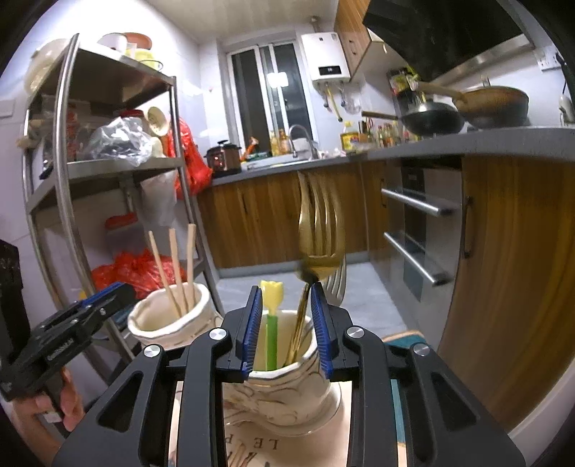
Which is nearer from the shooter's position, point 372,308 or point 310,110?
point 372,308

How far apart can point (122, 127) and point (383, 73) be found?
1.896 m

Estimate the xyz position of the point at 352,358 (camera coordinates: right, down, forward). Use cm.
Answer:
(2.4, 4.6, 7.2)

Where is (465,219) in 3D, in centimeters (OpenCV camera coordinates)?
(41.9, -4.3, 39.7)

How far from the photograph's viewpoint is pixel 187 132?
121.8 centimetres

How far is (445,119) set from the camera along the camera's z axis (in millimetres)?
689

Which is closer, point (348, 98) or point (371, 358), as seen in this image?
point (371, 358)

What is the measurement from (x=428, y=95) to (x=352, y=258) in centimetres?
132.2

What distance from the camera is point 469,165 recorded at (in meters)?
0.344

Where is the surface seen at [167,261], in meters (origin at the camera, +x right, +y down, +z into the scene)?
(-0.415, 0.083, 0.679)

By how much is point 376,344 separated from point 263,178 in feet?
4.883

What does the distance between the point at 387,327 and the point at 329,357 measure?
105.3 cm

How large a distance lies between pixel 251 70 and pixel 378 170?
1.803 m

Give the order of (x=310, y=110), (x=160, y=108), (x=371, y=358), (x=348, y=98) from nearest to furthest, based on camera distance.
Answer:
(x=371, y=358) < (x=160, y=108) < (x=348, y=98) < (x=310, y=110)

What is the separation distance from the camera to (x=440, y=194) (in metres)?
0.503

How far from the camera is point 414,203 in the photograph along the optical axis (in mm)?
606

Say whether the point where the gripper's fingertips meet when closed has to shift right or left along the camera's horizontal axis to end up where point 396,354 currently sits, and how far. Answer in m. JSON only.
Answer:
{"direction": "right", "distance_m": 0.042}

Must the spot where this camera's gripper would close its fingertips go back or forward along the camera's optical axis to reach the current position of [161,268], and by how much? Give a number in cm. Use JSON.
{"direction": "forward", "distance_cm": 6.4}

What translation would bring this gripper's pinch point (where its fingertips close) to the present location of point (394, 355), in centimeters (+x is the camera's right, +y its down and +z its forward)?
(4.1, 1.0, -5.8)

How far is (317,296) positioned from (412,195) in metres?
0.739

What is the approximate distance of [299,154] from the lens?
73.16 inches

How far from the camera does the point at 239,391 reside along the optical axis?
0.140 meters

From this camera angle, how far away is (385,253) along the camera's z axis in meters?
1.145

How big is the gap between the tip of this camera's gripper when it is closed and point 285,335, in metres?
0.076

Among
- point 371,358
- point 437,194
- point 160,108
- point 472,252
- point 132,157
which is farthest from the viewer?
point 160,108

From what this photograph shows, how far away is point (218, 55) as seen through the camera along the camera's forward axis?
1560 millimetres

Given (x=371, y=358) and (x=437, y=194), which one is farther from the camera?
(x=437, y=194)
